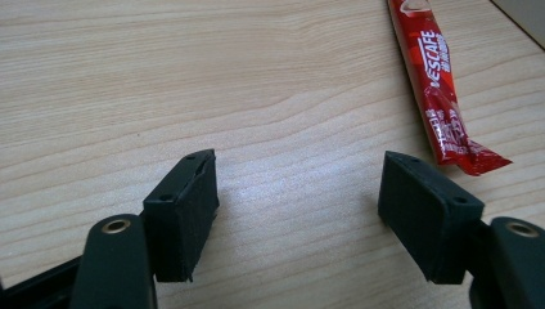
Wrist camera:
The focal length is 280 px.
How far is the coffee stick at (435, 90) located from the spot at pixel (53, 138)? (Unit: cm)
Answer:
About 16.8 centimeters
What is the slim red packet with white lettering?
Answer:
A Nescafe coffee stick
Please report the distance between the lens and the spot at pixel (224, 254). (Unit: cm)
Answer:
About 10.0 centimeters
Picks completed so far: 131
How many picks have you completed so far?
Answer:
131 picks
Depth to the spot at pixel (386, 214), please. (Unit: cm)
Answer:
About 10.0 centimeters
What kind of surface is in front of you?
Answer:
It is a light, wood-grained tabletop.
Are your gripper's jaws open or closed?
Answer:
The jaws are open, with a gap between them.
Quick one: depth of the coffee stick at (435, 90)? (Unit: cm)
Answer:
About 11.8 centimeters
